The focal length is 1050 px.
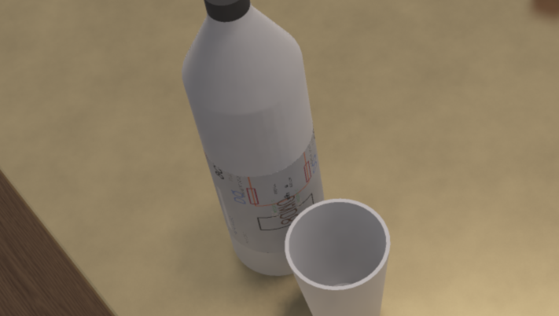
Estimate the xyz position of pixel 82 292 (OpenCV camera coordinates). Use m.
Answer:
(-0.353, 0.241, 1.882)

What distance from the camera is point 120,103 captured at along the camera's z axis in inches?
41.47

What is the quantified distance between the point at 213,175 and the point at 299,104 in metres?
0.110

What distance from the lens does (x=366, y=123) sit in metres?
1.003

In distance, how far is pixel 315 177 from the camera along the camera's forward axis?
2.771ft

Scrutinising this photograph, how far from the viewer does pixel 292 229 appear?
31.87 inches

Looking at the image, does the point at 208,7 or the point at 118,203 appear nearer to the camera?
the point at 208,7

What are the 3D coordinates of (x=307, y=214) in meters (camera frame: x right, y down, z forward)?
(0.022, 0.044, 0.819)

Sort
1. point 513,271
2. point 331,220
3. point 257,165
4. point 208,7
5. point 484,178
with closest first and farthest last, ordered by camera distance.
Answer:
point 208,7
point 257,165
point 331,220
point 513,271
point 484,178

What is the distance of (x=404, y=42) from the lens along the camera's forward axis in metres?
1.055

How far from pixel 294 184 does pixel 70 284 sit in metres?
1.164

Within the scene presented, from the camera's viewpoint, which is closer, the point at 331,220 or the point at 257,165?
the point at 257,165

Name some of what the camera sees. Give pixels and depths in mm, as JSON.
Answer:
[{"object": "cup", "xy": [340, 259], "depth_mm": 876}, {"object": "bottle", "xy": [252, 123], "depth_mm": 739}]

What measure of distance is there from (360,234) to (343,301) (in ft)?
0.227

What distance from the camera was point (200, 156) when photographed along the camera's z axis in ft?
3.293

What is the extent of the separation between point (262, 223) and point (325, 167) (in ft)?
0.491

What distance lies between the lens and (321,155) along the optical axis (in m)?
0.988

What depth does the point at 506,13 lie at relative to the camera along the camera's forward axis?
106.2 centimetres
